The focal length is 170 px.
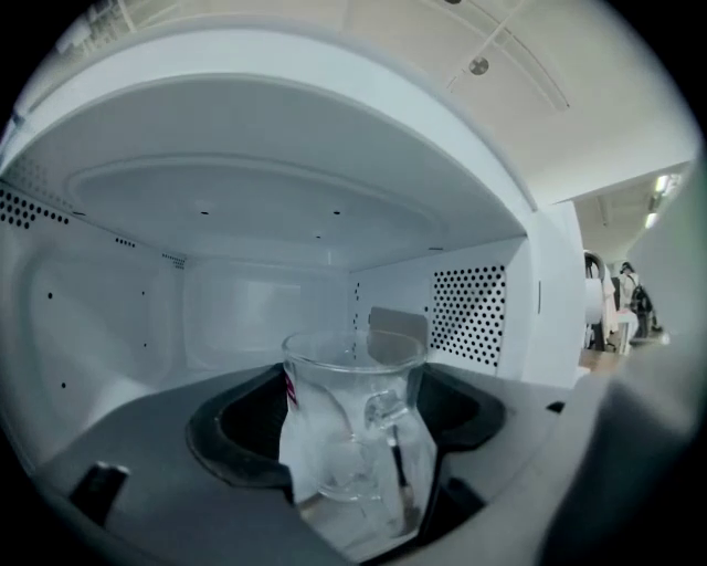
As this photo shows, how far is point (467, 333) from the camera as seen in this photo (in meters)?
0.104

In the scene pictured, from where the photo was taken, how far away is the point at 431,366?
0.324ft

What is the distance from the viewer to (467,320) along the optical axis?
10.5cm

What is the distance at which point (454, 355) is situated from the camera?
0.113 metres

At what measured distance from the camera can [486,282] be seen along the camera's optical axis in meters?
0.096

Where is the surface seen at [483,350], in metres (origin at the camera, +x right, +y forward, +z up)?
(0.089, 0.092, -0.047)

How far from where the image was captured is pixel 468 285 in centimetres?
10.8

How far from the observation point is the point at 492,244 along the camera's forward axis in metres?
0.090

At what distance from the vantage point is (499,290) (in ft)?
0.279

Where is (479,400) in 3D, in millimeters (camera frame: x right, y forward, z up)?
(55, 53, -51)
